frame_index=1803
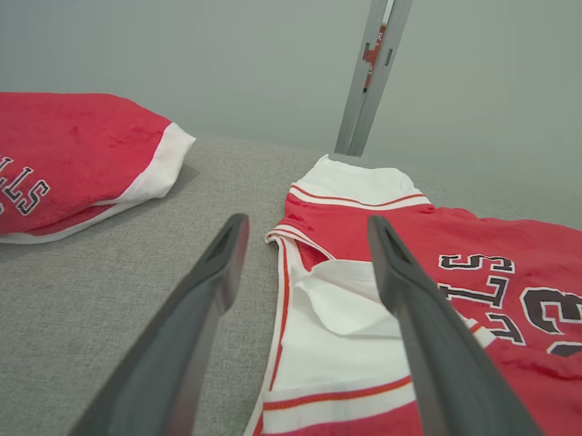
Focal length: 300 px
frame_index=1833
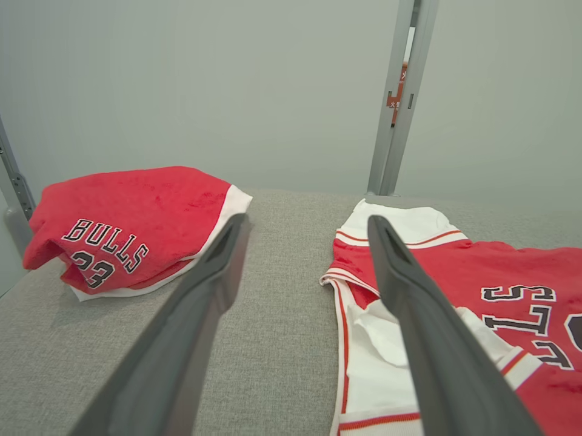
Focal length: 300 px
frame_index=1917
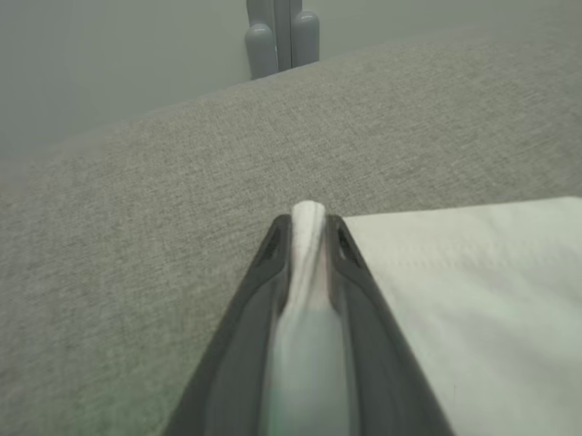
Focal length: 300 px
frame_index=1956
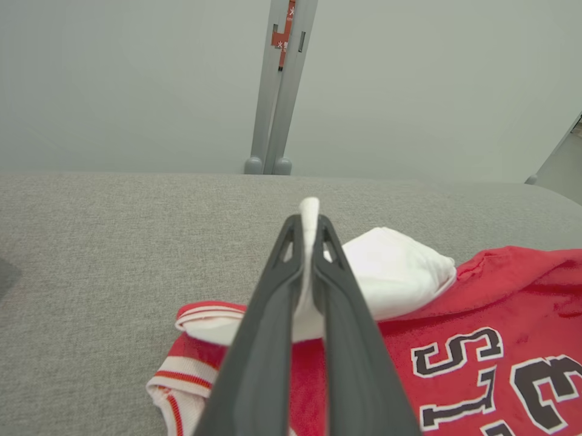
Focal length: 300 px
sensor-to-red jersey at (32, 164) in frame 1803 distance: 19.9 cm
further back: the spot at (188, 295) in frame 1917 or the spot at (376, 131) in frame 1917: the spot at (376, 131) in frame 1917
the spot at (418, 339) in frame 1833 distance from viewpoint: 6.6 cm
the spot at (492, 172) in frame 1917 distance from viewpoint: 10.4 cm
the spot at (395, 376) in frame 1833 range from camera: 20.5 cm
